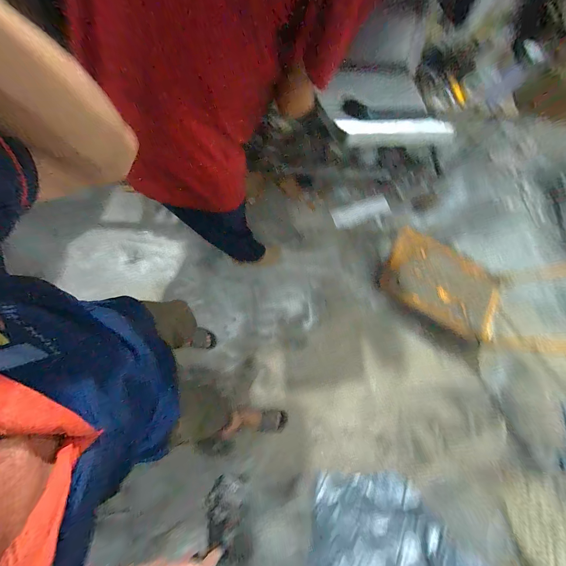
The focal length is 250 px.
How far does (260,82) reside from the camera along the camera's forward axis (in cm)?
53.1

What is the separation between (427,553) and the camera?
126.3 cm

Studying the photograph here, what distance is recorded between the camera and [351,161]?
1.59 meters

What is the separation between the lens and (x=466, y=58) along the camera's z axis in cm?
102.3

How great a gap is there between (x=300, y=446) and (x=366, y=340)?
2.177ft

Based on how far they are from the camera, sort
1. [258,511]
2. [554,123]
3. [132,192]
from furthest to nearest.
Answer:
1. [554,123]
2. [132,192]
3. [258,511]

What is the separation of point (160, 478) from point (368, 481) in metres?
1.04

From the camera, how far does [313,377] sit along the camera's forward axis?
138.3 centimetres

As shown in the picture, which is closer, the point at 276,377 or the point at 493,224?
the point at 276,377

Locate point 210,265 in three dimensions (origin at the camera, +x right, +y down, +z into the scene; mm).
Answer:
(-435, -104, 1519)

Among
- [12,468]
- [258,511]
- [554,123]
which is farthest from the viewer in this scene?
[554,123]

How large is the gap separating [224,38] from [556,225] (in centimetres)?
248.1

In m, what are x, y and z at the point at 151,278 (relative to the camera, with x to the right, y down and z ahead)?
(-0.769, -0.024, 1.472)

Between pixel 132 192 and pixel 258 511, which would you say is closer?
pixel 258 511

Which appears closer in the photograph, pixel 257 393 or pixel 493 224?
pixel 257 393

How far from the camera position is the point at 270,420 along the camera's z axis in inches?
52.15

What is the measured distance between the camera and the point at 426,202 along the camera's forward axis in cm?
157.4

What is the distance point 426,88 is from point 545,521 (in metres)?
2.37

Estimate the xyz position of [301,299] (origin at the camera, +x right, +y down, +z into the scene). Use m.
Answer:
(0.118, 0.104, 1.564)

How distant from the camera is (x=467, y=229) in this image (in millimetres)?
2109

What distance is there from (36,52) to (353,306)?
157.1cm

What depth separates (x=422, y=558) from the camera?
124.4 cm

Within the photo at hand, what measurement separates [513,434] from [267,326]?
64.26 inches
